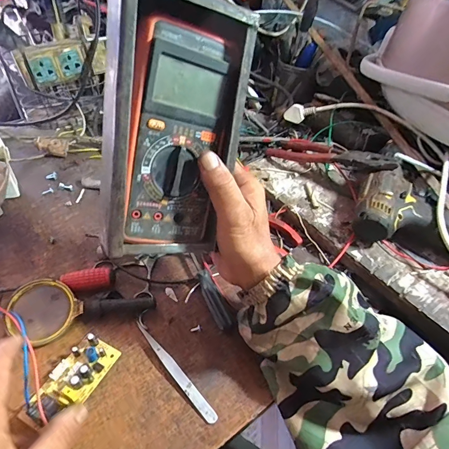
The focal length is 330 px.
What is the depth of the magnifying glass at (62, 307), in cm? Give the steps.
Edge pixels: (31, 342), (154, 299)
Physical span across the line of sight ≈ 13.8 cm
Span in the image = sqrt((154 - 31)^2 + (342 - 299)^2) = 130 px
Depth = focal length * physical span / span in the image = 330 * 13.8 / 130 = 35.0 cm
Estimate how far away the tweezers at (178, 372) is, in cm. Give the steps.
Edge pixels: (137, 319), (215, 422)
Physical span across the line of sight ≈ 13.0 cm
Span in the image = sqrt((215 - 137)^2 + (422 - 319)^2) = 129 px
Depth = focal length * physical span / span in the image = 330 * 13.0 / 129 = 33.3 cm
